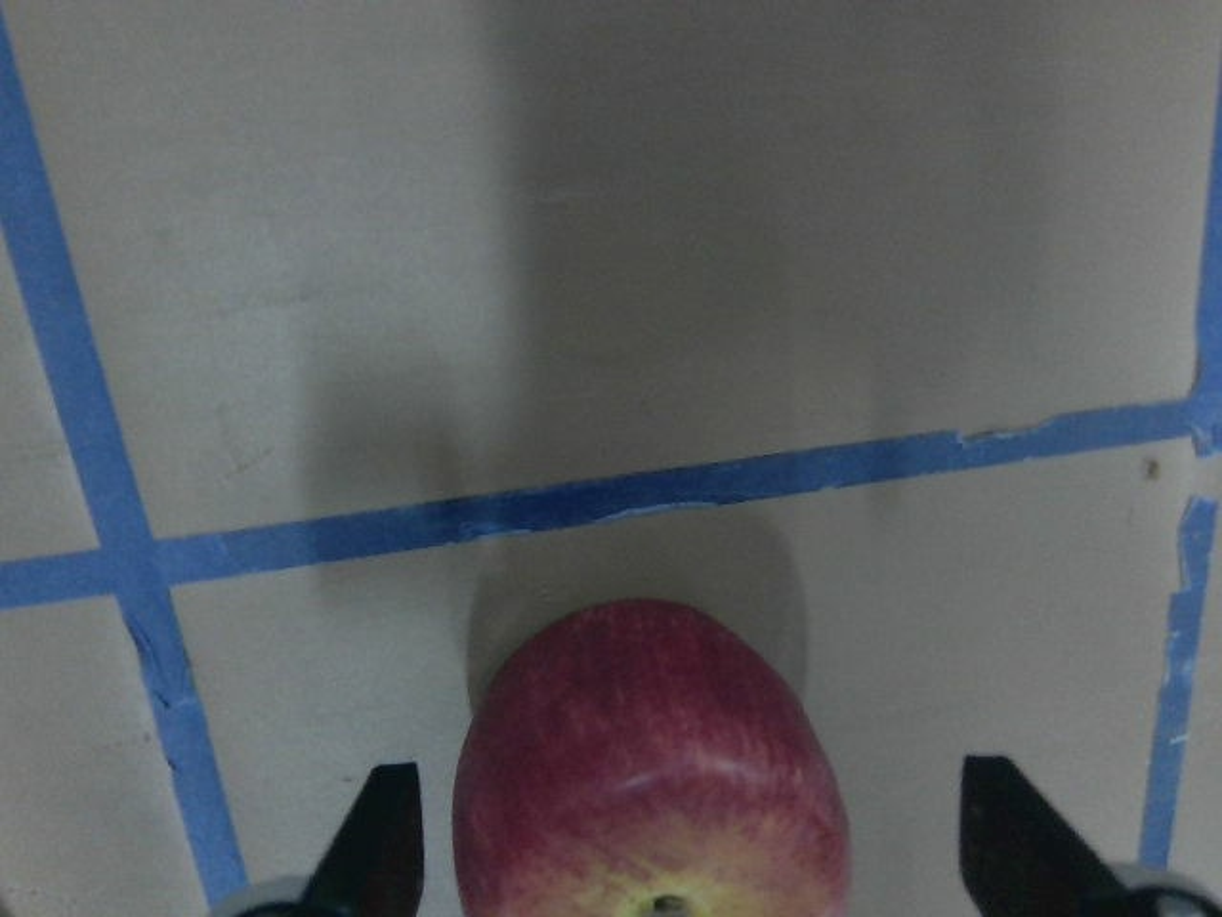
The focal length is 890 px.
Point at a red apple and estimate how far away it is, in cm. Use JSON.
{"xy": [646, 772], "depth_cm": 14.4}
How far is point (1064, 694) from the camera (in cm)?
22.5
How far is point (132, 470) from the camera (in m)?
0.170
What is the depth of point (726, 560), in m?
0.197
